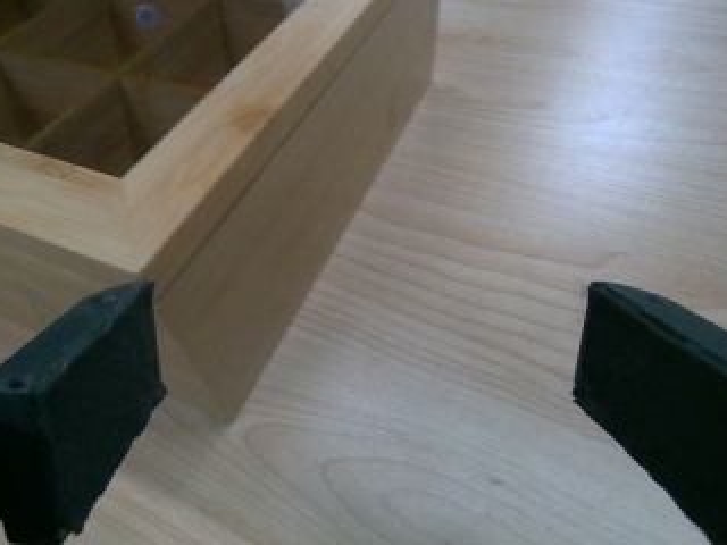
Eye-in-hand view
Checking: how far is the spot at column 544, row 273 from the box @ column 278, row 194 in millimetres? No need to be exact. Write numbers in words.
one hundred eighteen millimetres
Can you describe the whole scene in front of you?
My two dark gripper fingers are open at the left and right edges of the view, above a pale wood-grain surface. A light wooden box divided into compartments sits at the upper left, and the rest of the surface is mostly clear, with a bright reflection at the upper right.
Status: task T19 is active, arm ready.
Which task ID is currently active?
Task T19
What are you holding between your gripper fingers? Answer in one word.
Nothing
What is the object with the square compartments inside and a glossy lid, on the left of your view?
It is a wooden box divided into compartments.
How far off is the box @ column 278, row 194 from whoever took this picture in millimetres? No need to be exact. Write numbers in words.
one hundred fifty-three millimetres
